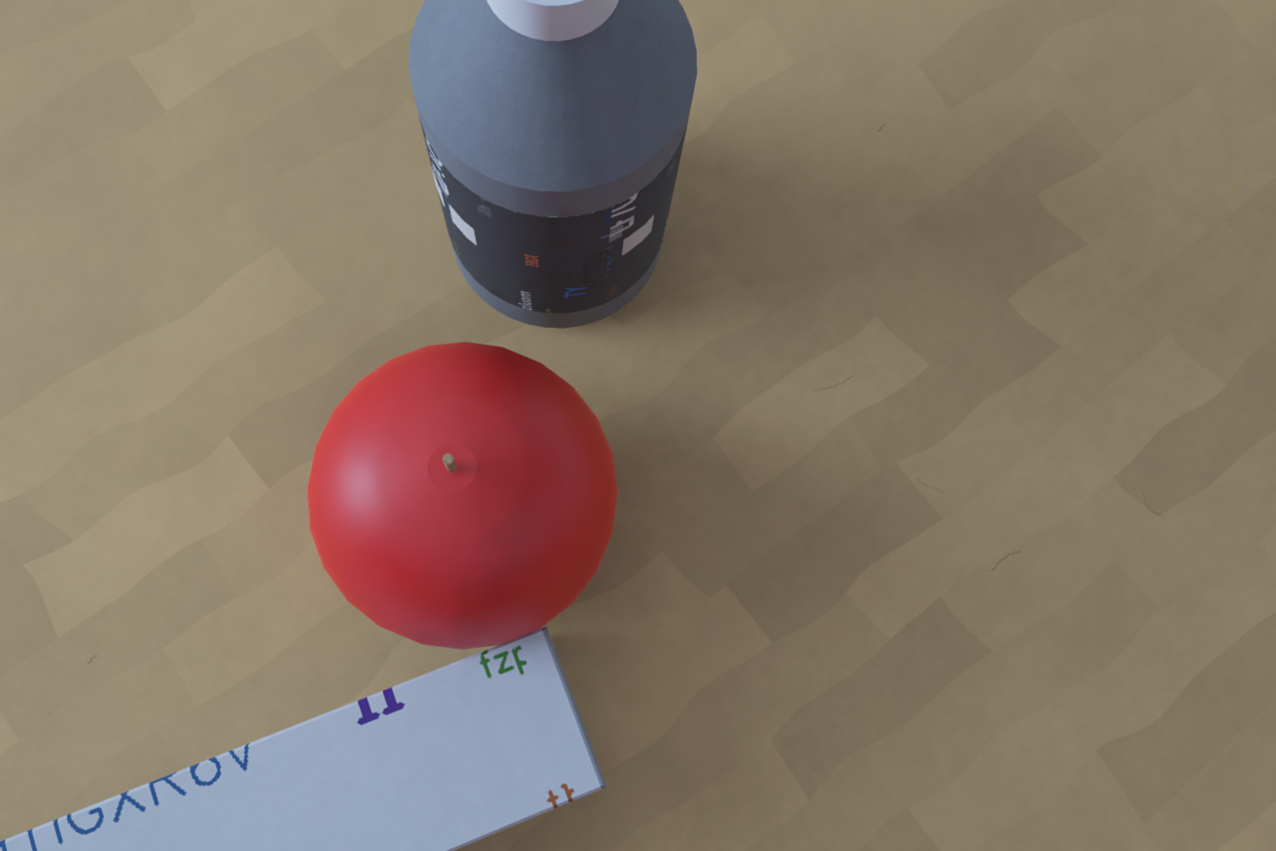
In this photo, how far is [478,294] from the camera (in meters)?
0.375

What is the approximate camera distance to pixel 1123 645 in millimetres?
363

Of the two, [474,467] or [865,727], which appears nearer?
[474,467]

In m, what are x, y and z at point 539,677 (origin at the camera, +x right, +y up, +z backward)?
(-0.026, -0.067, -0.314)

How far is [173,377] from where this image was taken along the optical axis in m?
0.364

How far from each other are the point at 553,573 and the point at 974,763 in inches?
5.84

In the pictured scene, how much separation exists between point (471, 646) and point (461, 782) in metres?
0.035

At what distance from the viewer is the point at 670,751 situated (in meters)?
0.347

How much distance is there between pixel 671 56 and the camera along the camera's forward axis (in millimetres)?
274

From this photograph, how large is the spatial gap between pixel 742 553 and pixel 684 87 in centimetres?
14.7

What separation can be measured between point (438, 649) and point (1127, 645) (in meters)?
0.211

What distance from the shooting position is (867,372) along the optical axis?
378 mm

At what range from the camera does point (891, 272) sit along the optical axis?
38.6 centimetres

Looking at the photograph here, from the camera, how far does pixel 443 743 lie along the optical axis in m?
0.308

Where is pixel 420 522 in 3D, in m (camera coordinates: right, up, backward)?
(-0.052, -0.023, -0.284)

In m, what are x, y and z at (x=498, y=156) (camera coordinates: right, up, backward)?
(-0.032, 0.062, -0.271)

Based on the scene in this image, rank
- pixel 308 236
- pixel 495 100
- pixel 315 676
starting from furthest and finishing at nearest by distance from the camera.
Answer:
1. pixel 308 236
2. pixel 315 676
3. pixel 495 100

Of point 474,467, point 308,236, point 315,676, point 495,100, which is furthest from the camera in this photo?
point 308,236

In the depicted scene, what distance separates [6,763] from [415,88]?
225mm

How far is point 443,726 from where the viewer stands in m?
0.309

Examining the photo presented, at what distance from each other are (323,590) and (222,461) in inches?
2.00

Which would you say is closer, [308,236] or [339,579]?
[339,579]
